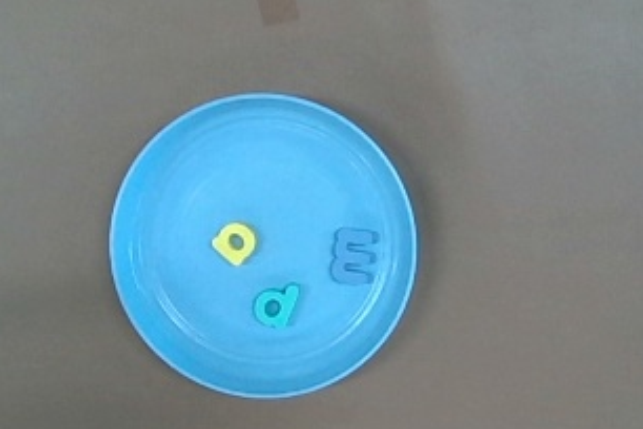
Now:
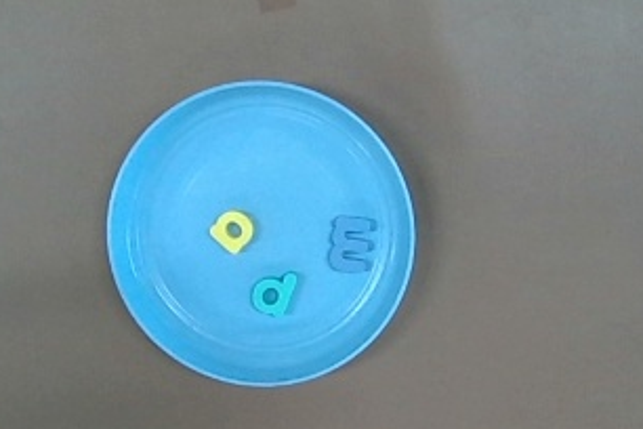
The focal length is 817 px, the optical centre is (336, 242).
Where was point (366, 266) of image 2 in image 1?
[368, 278]
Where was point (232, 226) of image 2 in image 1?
[234, 237]
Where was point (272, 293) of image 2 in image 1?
[274, 305]
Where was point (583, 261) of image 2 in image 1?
[584, 274]
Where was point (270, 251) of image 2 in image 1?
[272, 263]
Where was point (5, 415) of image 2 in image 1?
[7, 425]
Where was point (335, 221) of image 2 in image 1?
[337, 233]
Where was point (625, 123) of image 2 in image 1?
[626, 136]
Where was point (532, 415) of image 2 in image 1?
[534, 427]
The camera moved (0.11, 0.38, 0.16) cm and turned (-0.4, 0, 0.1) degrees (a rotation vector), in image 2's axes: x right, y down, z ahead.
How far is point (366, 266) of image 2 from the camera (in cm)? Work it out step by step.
Same point in image 1: (368, 278)
Lens distortion: small
With the camera's turn undone = (368, 278) rotated by (0.4, 0, -0.1) degrees = (368, 272)
Shift in y = 272 - 266 = 6 px, too small to triangulate
Depth by eye ~ 54.1 cm
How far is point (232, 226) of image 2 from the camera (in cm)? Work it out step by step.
Same point in image 1: (234, 237)
Lens distortion: small
With the camera's turn undone = (234, 237) rotated by (0.4, 0, -0.1) degrees = (234, 231)
Shift in y = 231 - 226 = 5 px, too small to triangulate
Depth by eye ~ 54.0 cm
